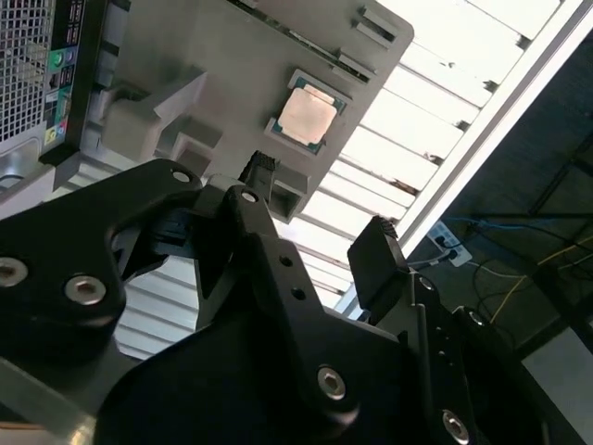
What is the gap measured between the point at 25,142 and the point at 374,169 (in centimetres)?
30.9

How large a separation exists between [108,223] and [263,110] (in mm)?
280

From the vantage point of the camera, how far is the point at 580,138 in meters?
1.150

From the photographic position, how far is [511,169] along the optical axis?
1.213 meters

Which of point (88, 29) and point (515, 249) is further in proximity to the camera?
point (515, 249)

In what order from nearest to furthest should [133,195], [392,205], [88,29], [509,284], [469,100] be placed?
[133,195], [88,29], [469,100], [392,205], [509,284]

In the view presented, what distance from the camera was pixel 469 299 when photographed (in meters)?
1.543

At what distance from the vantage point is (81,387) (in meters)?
0.056

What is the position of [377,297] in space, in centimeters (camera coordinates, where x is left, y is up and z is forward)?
(-2.9, -2.7, 13.1)

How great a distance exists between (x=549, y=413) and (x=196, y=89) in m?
0.325

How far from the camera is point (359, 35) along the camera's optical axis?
30.3 centimetres

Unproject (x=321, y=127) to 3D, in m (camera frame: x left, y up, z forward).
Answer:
(-0.023, 0.083, 0.331)

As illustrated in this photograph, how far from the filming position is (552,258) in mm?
1364

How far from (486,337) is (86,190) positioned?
115mm

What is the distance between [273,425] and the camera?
2.41 inches

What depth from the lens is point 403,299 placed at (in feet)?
0.372

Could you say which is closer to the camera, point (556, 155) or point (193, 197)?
point (193, 197)

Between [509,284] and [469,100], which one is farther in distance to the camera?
[509,284]

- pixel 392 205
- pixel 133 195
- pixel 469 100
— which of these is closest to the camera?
pixel 133 195

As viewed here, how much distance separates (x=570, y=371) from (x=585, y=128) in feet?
3.248

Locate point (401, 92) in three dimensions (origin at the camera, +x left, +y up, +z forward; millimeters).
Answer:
(-97, 116, 332)

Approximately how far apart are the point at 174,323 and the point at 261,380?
0.480 m

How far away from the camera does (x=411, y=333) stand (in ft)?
0.307
